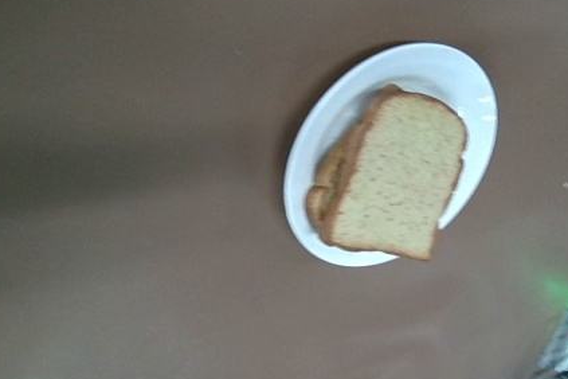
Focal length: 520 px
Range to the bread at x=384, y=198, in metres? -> 0.448 m.
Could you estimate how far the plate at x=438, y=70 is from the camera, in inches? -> 17.4 in.
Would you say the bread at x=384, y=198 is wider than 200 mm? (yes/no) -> No.
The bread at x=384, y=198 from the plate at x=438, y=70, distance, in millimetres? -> 118 mm.
